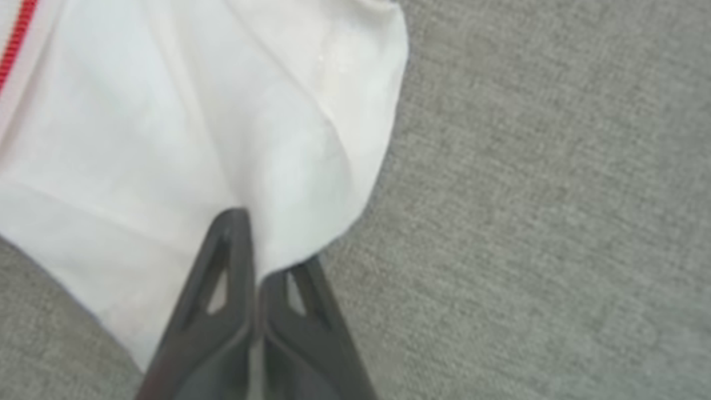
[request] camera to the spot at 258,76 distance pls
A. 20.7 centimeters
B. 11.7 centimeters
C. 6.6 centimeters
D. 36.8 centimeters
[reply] B.
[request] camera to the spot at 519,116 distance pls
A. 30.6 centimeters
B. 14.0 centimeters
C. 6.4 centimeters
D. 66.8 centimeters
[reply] B.
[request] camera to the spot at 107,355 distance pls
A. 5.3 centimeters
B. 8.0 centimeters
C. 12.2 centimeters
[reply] C.
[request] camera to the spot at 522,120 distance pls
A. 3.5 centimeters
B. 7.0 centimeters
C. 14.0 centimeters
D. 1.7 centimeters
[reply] C.
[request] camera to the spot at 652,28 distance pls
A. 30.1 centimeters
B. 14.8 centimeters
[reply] B.
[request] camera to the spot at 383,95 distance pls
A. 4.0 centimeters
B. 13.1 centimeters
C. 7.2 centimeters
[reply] B.
